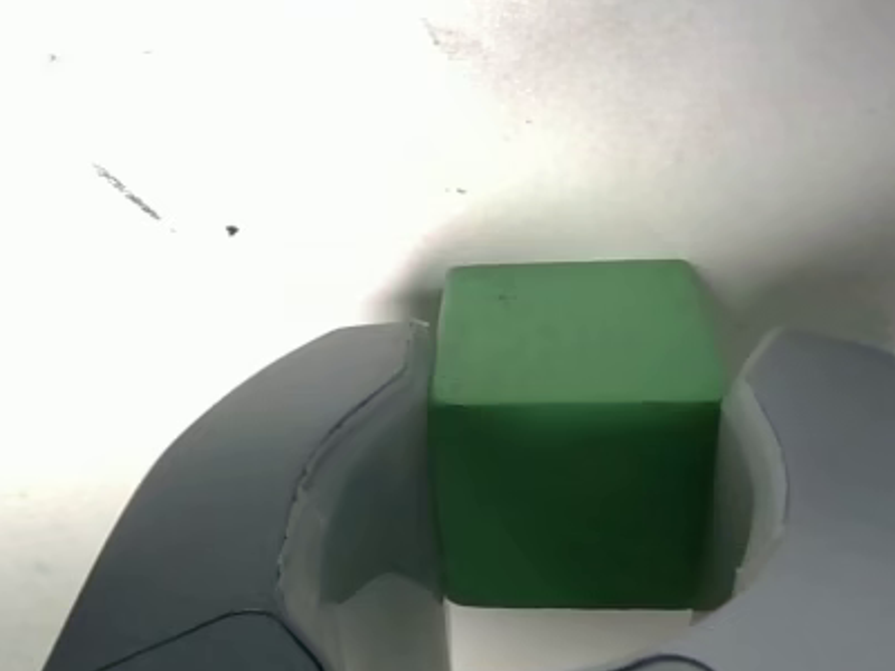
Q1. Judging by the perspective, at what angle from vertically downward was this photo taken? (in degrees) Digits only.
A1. 32

